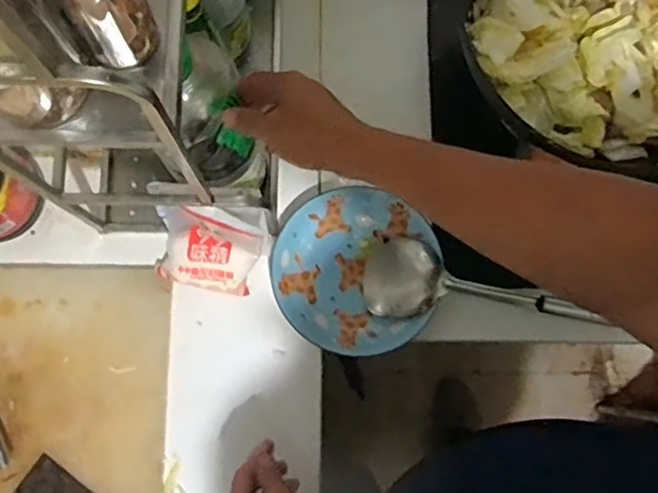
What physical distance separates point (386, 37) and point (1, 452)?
2.249 feet

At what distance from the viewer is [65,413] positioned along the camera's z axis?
686mm

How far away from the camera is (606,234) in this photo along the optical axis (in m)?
0.375

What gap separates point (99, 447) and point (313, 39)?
1.877ft

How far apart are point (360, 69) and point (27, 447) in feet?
2.017

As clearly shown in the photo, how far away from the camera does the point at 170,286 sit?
0.727 metres

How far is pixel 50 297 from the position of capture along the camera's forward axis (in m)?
0.708

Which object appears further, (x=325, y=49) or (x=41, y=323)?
(x=325, y=49)

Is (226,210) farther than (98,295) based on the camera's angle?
No

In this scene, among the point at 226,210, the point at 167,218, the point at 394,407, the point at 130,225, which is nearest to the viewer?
the point at 226,210

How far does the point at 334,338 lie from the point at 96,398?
11.09 inches

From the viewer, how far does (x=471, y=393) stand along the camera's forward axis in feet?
4.685

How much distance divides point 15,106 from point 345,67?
1.623ft

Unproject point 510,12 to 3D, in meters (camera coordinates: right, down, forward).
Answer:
(0.184, -0.239, 0.639)

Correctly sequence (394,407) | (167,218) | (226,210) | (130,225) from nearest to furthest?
(226,210), (167,218), (130,225), (394,407)

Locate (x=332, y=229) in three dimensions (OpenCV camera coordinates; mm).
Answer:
(4, -20, 753)

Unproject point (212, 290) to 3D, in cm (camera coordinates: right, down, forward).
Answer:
(-13.7, 5.1, 71.8)

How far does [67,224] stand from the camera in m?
0.743

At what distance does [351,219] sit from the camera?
756mm

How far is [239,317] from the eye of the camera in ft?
2.461

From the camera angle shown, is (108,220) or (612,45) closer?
(612,45)

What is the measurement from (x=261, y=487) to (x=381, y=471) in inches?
35.82

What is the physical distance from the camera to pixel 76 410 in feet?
2.261
